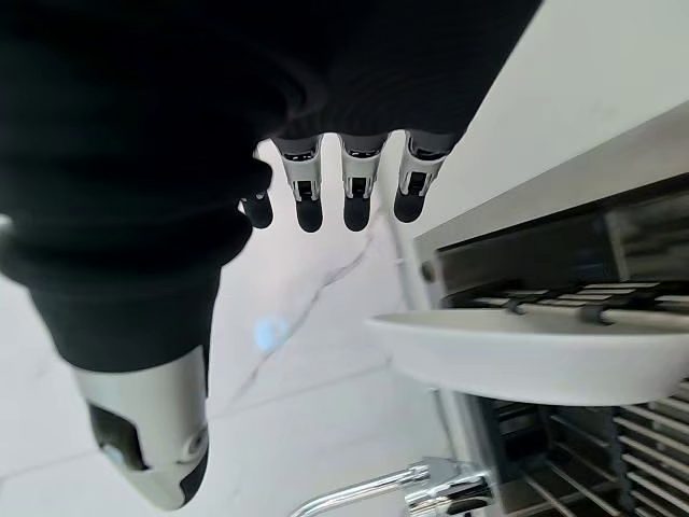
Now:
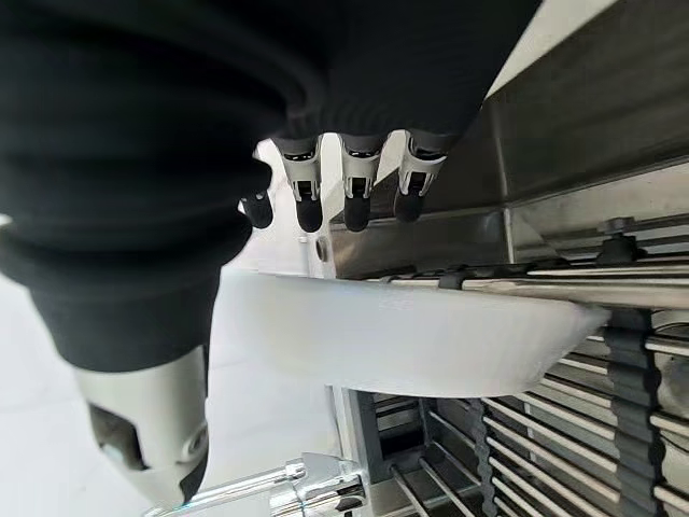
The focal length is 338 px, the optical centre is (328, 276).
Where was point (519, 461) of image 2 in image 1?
[652, 459]
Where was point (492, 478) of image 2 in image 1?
[628, 473]
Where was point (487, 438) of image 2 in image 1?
[619, 437]
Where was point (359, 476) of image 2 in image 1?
[482, 477]
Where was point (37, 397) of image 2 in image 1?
hidden
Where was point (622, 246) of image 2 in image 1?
out of view
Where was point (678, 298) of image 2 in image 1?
out of view
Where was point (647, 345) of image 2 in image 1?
out of view
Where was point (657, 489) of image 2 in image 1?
out of view
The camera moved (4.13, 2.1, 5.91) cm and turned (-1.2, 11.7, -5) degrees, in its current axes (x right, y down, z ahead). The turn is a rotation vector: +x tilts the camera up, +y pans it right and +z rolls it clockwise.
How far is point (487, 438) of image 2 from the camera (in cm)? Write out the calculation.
In image 1: (619, 437)
Lens distortion: small
With the camera's turn undone = (619, 437) rotated by (1.2, -11.7, 5) degrees = (502, 427)
Disparity in x = 502 - 487 = 15 px
Pixels from centre = 502 - 328 = 174 px
Depth = (focal length * move right - pixels from centre * move ahead) / disparity = (338 * 4.13 - 174 * 5.91) / 15 = (1395.94 - 1028.34) / 15 = 367.6 / 15 = 24.5 cm
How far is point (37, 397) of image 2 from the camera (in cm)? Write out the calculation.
In image 1: hidden, so can't triangulate
Depth ≈ 45.0 cm
